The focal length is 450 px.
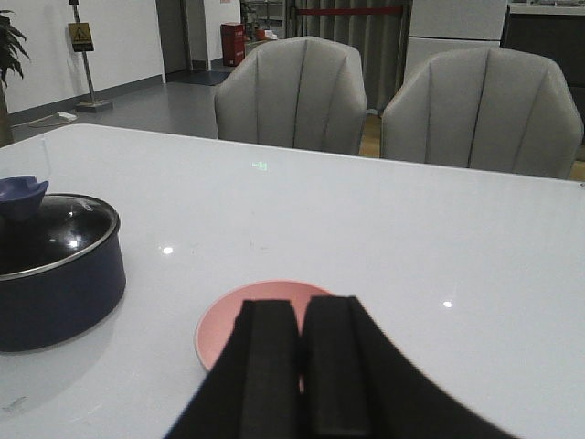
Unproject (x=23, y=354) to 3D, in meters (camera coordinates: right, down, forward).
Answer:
(-0.249, 0.136, 0.424)

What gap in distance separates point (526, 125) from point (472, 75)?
0.197 metres

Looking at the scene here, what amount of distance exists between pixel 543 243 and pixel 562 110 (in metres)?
0.617

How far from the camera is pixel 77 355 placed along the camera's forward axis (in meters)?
0.424

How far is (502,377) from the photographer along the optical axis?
403 millimetres

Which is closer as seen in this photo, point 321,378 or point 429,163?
point 321,378

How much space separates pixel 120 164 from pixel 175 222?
0.294 meters

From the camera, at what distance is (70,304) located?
1.394ft

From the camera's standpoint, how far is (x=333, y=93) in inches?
53.10

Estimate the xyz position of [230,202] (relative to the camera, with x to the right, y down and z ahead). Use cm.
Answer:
(-9.6, -1.0, 72.7)

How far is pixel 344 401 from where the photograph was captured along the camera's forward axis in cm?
8.0

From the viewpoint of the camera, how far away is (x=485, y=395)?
385mm

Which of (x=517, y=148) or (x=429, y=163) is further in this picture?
(x=429, y=163)

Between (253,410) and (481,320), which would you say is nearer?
(253,410)

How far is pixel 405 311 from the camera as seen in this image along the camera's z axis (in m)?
0.484

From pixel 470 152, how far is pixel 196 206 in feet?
2.833

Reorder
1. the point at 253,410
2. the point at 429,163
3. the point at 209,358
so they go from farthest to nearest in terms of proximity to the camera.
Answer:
the point at 429,163, the point at 209,358, the point at 253,410

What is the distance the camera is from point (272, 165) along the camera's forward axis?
88.3 cm

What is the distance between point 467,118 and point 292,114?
0.529 m

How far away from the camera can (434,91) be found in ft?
4.069

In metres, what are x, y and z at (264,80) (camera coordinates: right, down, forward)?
(-0.081, -0.408, 1.436)

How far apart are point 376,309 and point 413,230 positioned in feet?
0.638

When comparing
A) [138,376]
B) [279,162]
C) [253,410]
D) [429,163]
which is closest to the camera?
[253,410]
